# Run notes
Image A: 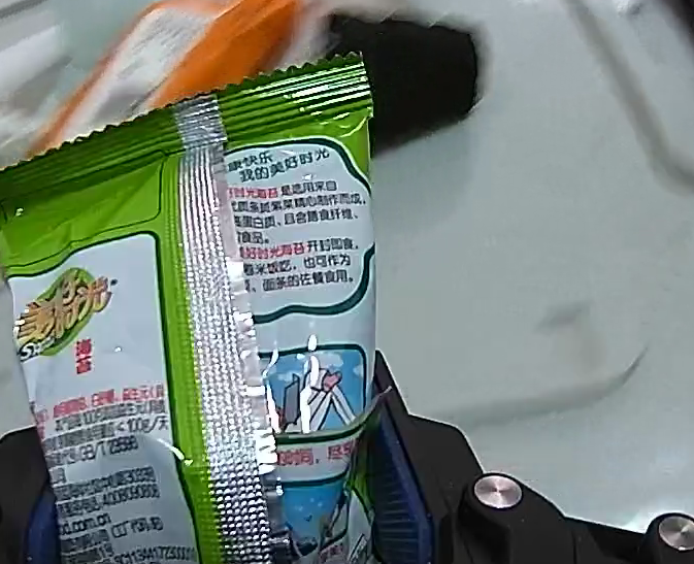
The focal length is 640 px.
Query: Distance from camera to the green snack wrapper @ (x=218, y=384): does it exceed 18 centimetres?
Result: no
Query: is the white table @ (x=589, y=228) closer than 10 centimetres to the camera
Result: no
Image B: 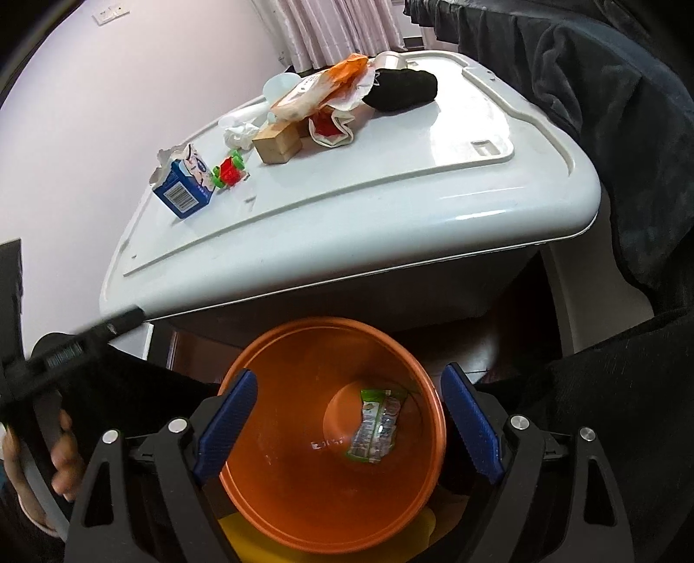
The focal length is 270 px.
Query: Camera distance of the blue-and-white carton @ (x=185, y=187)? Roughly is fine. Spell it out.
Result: twenty-four centimetres
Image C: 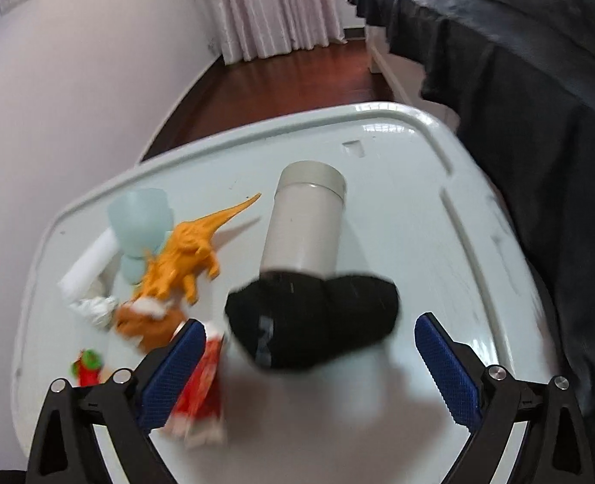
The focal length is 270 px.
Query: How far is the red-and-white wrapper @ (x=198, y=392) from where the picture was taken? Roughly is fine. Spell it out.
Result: twelve centimetres
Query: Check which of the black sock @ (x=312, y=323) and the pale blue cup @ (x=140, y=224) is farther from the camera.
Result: the pale blue cup
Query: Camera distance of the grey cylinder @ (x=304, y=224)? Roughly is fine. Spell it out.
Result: fifteen centimetres
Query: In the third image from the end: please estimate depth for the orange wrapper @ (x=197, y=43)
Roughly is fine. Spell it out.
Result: twenty-two centimetres
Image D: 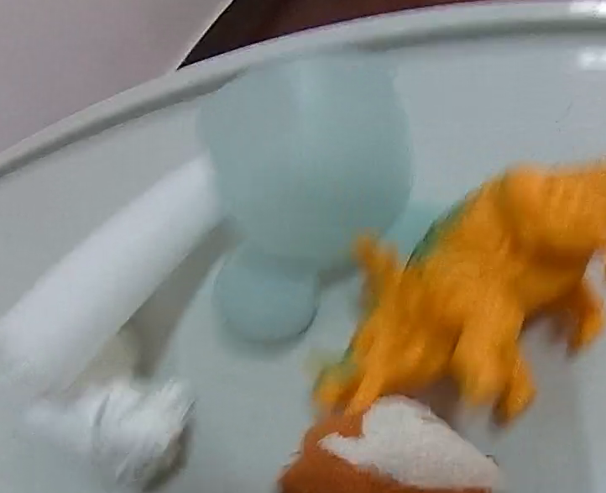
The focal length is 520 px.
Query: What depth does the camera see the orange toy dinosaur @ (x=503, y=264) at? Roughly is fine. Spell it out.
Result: eleven centimetres
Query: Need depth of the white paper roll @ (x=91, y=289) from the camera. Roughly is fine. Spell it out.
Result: thirteen centimetres
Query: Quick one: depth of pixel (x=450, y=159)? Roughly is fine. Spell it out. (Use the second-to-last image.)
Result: twenty centimetres
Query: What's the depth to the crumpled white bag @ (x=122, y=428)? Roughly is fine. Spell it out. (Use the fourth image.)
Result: twelve centimetres
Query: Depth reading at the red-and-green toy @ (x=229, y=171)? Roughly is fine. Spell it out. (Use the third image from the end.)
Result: twenty-five centimetres
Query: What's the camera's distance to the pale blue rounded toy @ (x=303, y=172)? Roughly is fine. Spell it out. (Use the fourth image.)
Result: fourteen centimetres
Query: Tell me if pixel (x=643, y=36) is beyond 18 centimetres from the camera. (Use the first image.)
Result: yes
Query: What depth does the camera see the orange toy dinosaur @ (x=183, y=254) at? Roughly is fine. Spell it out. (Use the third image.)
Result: nineteen centimetres
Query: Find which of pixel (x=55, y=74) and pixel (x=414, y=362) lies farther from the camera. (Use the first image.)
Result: pixel (x=55, y=74)
